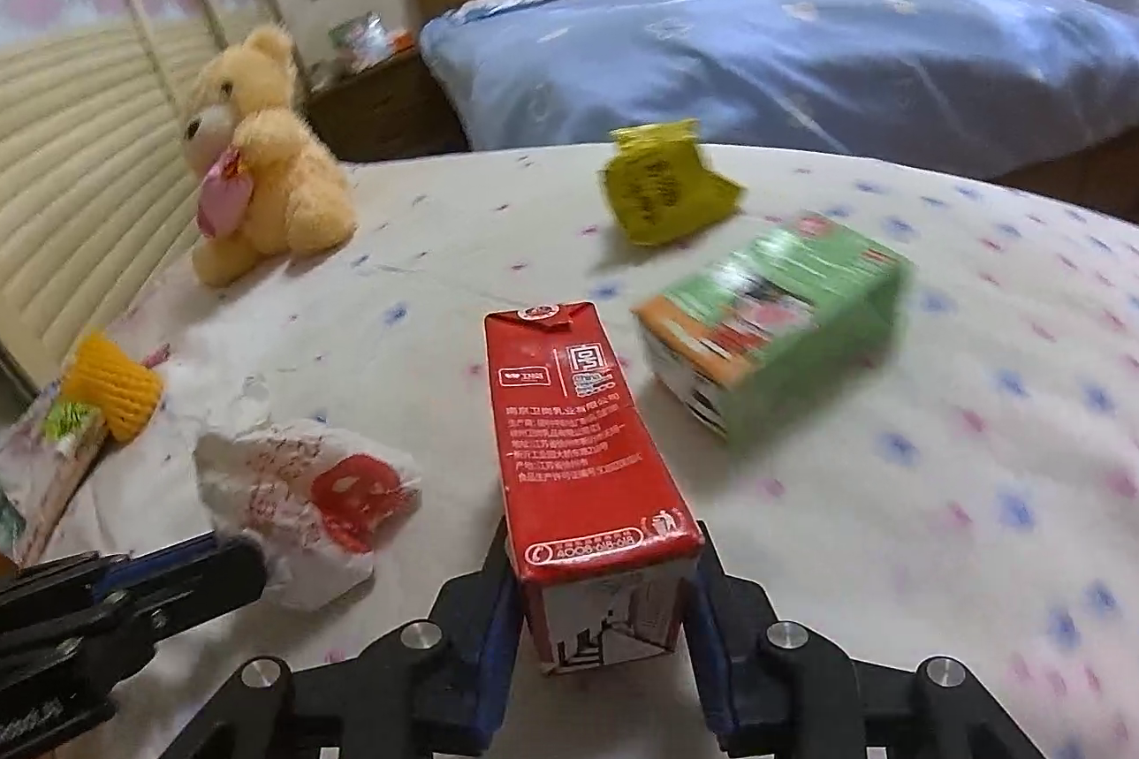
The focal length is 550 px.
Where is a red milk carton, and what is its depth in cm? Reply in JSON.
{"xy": [578, 441], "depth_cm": 10.5}
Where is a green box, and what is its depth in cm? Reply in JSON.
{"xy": [772, 326], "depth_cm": 14.2}
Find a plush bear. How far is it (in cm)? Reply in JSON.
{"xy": [260, 167], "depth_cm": 32.2}
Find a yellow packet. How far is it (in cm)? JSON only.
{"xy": [662, 189], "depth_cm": 22.6}
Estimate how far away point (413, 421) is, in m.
0.197
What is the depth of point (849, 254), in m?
0.152
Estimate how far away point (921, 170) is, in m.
0.230
